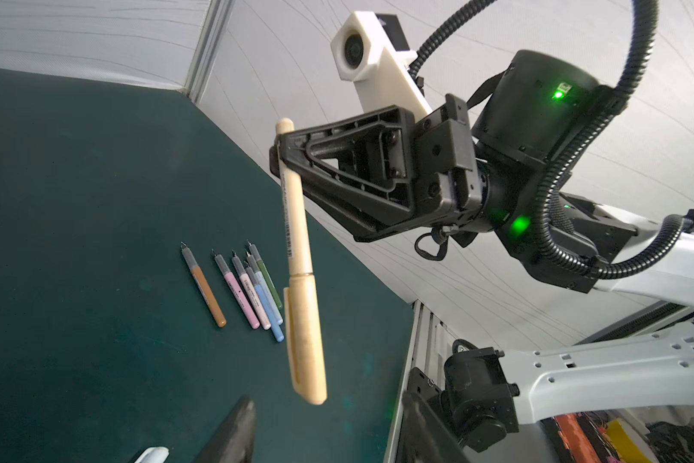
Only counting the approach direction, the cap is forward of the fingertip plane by 3.7 centimeters.
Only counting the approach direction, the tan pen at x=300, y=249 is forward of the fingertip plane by 6.3 centimeters.
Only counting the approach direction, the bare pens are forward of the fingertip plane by 24.8 centimeters.
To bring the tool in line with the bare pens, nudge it left.
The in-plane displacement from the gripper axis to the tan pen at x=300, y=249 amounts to 1.2 centimeters to the left and 2.5 centimeters up.
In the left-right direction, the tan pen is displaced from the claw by 1.2 centimeters to the left.
